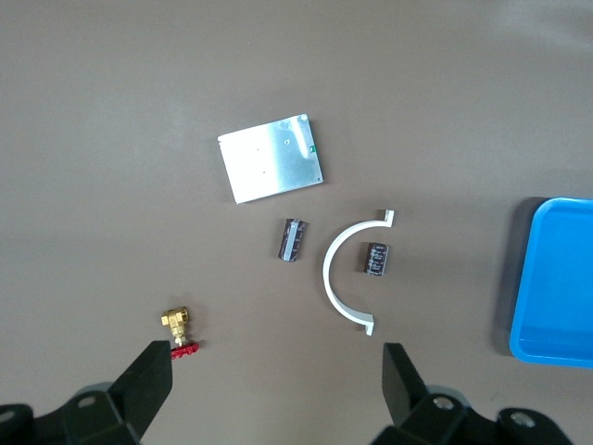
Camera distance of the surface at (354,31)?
~52.1 centimetres.
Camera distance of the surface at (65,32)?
~52.3 centimetres.
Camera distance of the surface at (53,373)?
~60.6 centimetres.
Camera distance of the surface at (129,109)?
~53.9 centimetres.
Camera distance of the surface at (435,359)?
~59.7 centimetres.
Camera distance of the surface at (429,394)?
~11.2 centimetres.
